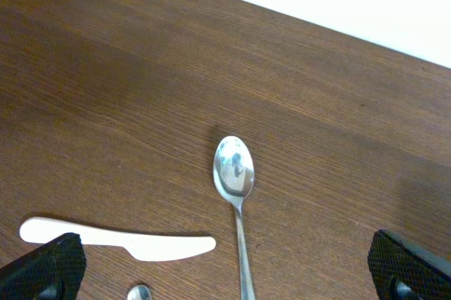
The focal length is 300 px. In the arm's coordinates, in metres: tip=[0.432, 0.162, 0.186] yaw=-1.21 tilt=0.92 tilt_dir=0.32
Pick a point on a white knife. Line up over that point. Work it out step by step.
White knife: pixel (152, 248)
Going straight down, the gripper lands at: (215, 277)
Gap right in the picture: about -0.058 m
Gap up in the picture: about 0.024 m
Picture right, in the arm's axes = (cos(yaw), sin(yaw)) = (cos(-1.21), sin(-1.21)) = (0.353, -0.936)
Picture up, in the arm's axes = (-sin(yaw), cos(yaw)) = (0.936, 0.353)
Move = gap right * picture right + gap up * picture up = -0.058 * (0.353, -0.936) + 0.024 * (0.936, 0.353) = (0.002, 0.063) m
Goal = tip + move = (0.432, 0.162) + (0.002, 0.063) = (0.434, 0.225) m
Distance to move = sqrt(0.002^2 + 0.063^2) = 0.063 m
Lined up already (within 0.02 m)? 0.063 >= 0.02, so no
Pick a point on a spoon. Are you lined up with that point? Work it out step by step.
Spoon: pixel (233, 162)
Going straight down, the gripper lands at: (215, 277)
Gap right in the picture: about 0.014 m
Gap up in the picture: about 0.103 m
Picture right, in the arm's axes = (cos(yaw), sin(yaw)) = (cos(-1.21), sin(-1.21)) = (0.353, -0.936)
Picture up, in the arm's axes = (-sin(yaw), cos(yaw)) = (0.936, 0.353)
Move = gap right * picture right + gap up * picture up = 0.014 * (0.353, -0.936) + 0.103 * (0.936, 0.353) = (0.101, 0.023) m
Goal = tip + move = (0.432, 0.162) + (0.101, 0.023) = (0.533, 0.185) m
Distance to move = sqrt(0.101^2 + 0.023^2) = 0.104 m
Lined up (within 0.02 m)? 0.104 >= 0.02, so no
